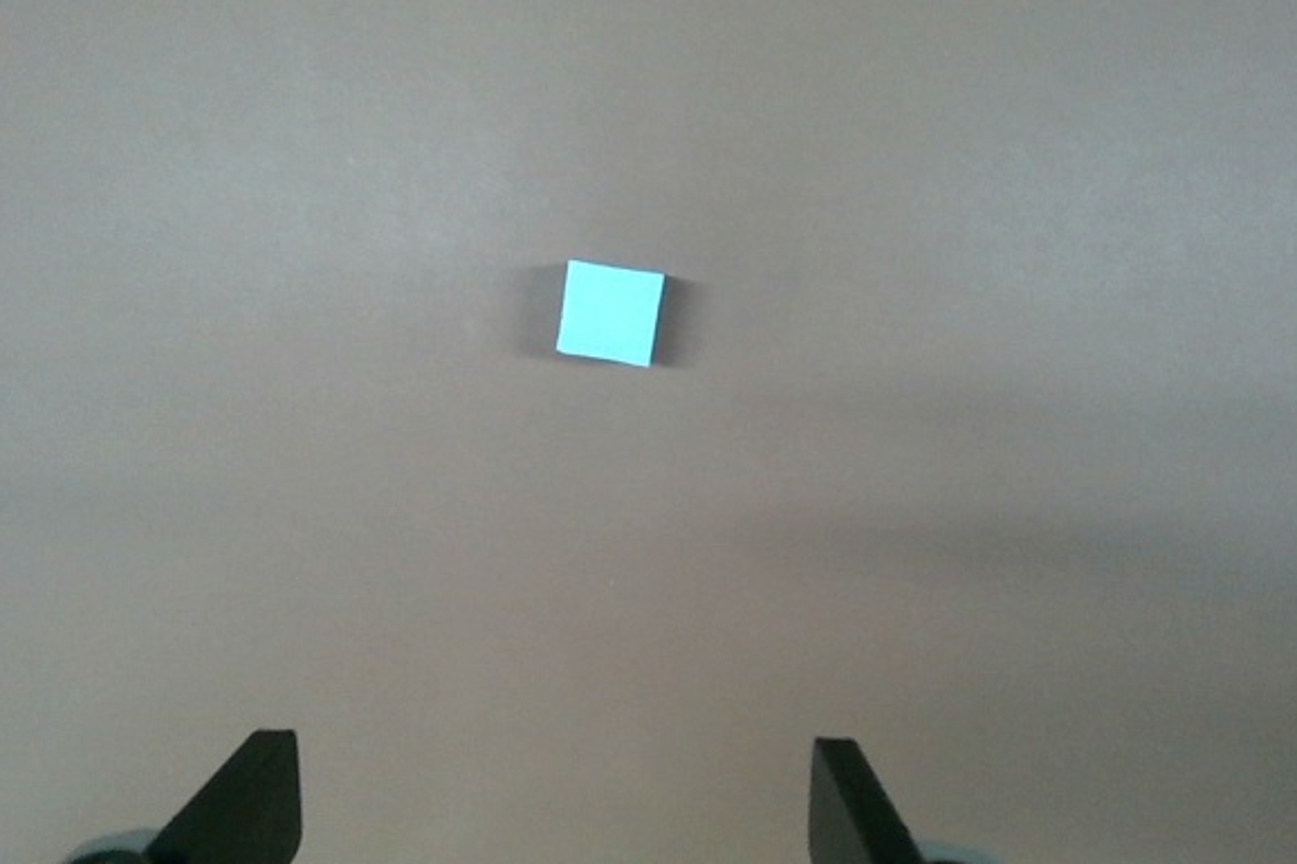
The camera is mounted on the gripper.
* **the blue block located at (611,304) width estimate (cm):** 5.8
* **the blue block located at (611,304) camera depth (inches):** 21.7
